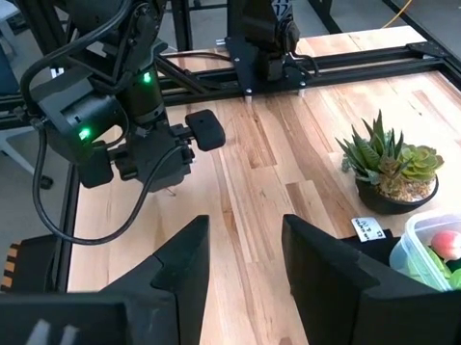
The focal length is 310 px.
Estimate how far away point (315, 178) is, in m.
0.489
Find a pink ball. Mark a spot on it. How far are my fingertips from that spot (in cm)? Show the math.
Where the fingertips would meet: at (250, 226), depth ≈ 10.9 cm
Pink ball: at (448, 240), depth ≈ 35.5 cm
Ahead = object depth − fingertip depth = 35.5 − 10.9 = 24.6 cm
Right of the fingertips ≈ 25.2 cm
Down from the fingertips ≈ 5.8 cm
Distance = √(ahead² + right² + down²) = √(24.6² + 25.2² + 5.8²) = 35.7 cm
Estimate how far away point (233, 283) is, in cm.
38.9
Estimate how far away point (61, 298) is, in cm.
3.5
